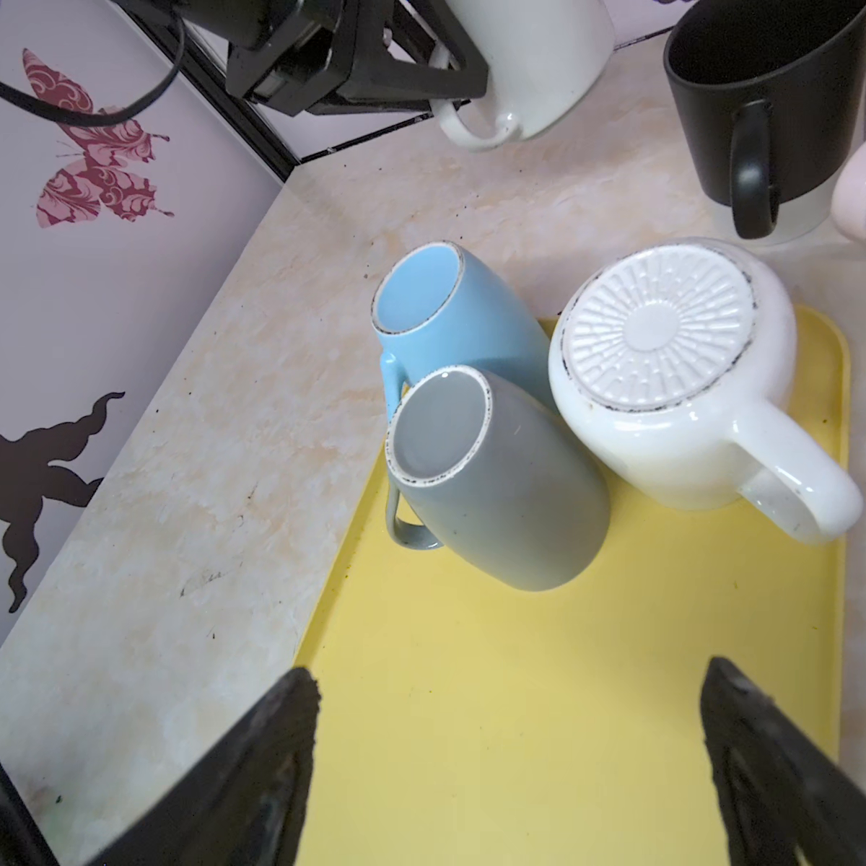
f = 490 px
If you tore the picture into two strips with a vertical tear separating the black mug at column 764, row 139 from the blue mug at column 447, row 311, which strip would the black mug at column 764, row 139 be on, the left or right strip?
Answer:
right
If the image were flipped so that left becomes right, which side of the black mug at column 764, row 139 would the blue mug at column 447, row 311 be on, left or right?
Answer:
right
